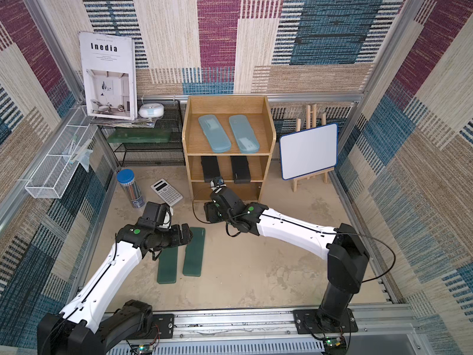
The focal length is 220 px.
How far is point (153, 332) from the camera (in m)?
0.734
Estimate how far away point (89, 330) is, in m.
0.385
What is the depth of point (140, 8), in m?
0.720
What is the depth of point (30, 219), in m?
0.692
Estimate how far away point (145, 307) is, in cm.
66.8
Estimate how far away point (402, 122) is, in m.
0.784
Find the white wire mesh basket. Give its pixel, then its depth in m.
(51, 178), 0.719 m
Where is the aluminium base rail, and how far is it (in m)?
(383, 330), 0.751 m
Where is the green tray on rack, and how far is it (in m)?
(119, 135), 1.009 m
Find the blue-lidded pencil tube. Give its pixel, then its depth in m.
(126, 177), 0.909 m
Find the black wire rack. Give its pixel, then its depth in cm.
(126, 153), 118.3 cm
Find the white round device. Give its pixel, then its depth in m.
(149, 110), 0.885 m
